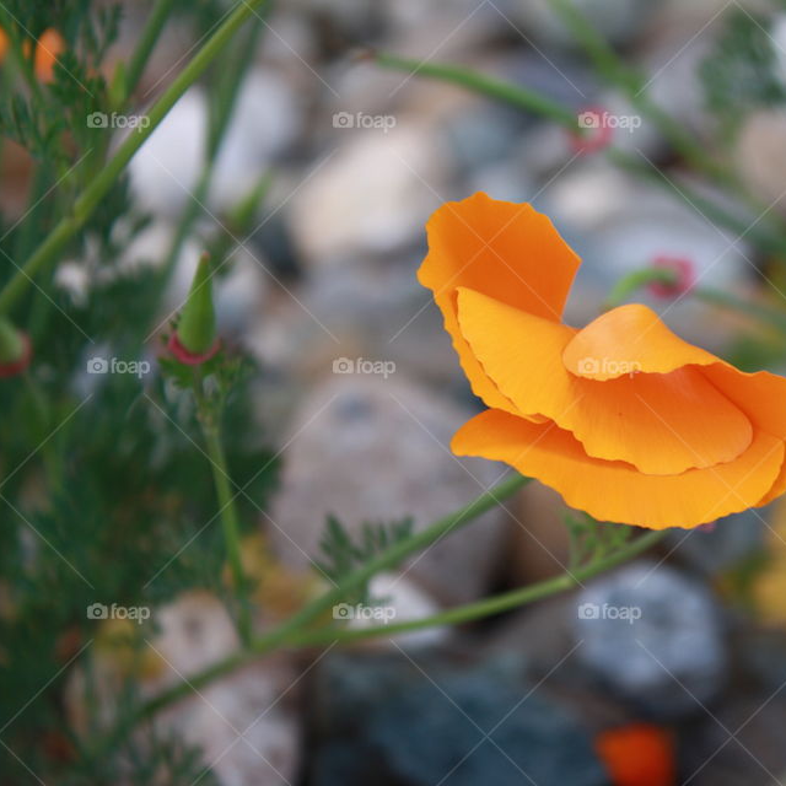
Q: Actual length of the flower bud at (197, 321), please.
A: I make the flower bud at (197, 321) about 1.4 cm.
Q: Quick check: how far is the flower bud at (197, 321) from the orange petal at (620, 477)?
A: About 5.9 cm apart.
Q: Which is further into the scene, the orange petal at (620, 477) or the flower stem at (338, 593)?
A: That would be the flower stem.
